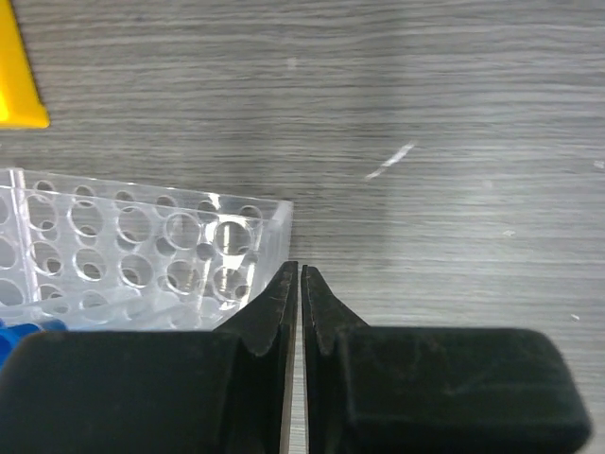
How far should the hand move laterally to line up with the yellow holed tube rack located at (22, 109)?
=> 11.4 cm left
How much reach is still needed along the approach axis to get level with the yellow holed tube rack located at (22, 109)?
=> 5.1 cm
